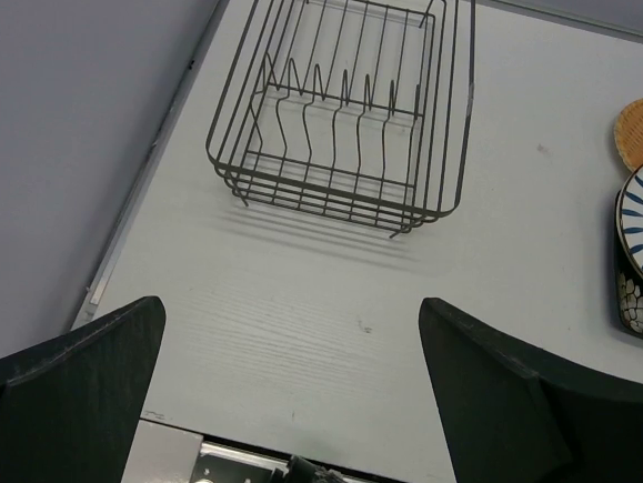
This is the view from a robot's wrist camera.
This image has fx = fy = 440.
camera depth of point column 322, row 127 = 568 mm
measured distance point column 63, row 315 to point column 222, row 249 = 180 mm
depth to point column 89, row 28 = 394 mm
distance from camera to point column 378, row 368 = 456 mm
